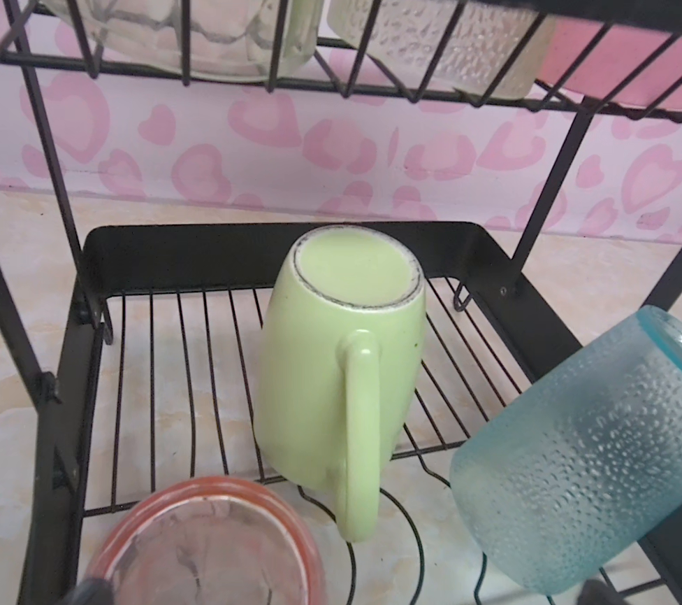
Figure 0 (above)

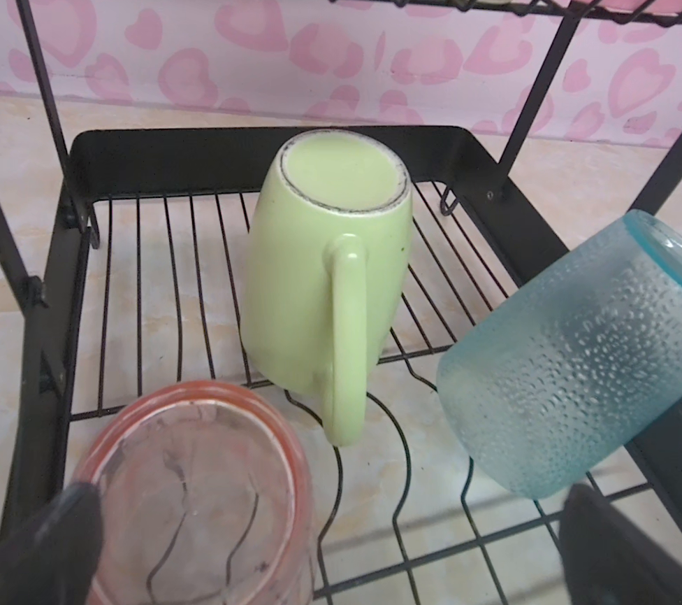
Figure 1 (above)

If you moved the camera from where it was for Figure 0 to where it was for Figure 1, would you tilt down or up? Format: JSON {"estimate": "down"}
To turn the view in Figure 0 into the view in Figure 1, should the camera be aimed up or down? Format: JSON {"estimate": "down"}
